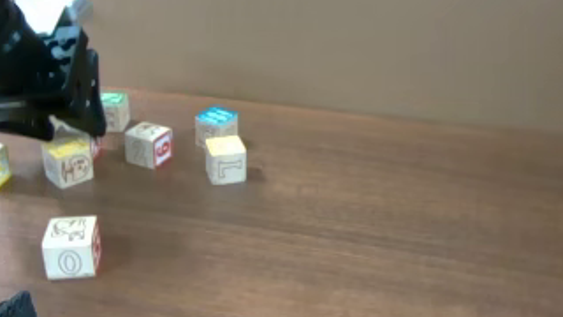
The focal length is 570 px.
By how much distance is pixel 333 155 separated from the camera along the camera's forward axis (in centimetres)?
54.2

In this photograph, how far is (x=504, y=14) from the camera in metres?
0.56

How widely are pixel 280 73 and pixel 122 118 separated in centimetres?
17.7

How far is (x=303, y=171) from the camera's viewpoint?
0.51m

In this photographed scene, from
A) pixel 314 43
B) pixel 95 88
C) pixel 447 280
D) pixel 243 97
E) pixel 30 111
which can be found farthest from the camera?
pixel 243 97

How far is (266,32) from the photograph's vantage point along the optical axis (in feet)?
2.01

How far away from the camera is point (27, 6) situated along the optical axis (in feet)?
1.49

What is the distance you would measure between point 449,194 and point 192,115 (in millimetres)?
282

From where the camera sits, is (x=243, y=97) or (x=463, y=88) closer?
(x=463, y=88)

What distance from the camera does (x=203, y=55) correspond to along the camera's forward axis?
2.103ft

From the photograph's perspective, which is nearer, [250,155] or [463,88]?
[250,155]

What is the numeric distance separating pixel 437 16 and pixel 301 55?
149mm

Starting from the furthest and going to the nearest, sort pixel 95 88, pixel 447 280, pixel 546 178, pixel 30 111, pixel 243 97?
pixel 243 97
pixel 546 178
pixel 95 88
pixel 30 111
pixel 447 280

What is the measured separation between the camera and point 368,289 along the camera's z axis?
38.1 cm

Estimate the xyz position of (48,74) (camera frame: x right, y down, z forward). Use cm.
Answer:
(-17.1, -6.2, 42.7)

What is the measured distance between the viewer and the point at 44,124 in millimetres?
476

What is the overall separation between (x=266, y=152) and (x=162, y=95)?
176mm

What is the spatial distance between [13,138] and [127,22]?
0.587ft

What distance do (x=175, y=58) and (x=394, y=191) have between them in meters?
0.30

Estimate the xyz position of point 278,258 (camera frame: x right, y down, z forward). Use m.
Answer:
(-0.001, 0.069, 0.408)

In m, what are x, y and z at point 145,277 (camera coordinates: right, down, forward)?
(-0.089, 0.078, 0.387)

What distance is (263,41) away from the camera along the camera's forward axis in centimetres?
61.9

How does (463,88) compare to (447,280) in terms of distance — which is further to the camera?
(463,88)
